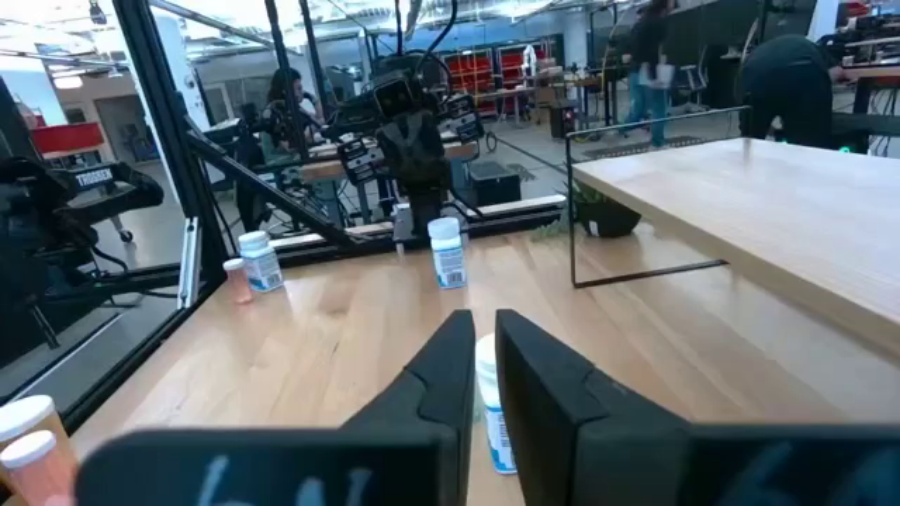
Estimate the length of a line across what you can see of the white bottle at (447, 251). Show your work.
True size ≈ 8.8 cm
Edges: (442, 218), (453, 287)
Size in pixels = √((453 − 442)² + (287 − 218)²) = 70 px
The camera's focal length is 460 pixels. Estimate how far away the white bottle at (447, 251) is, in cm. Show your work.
Depth = focal length × true size ÷ size in pixels = 460 × 8.8 ÷ 70 = 57.8 cm
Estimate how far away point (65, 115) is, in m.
3.262
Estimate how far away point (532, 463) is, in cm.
7.6
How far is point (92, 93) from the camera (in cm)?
328.5
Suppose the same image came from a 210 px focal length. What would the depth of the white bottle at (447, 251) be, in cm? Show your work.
Depth = focal length × true size ÷ size in pixels = 210 × 8.8 ÷ 70 = 26.4 cm
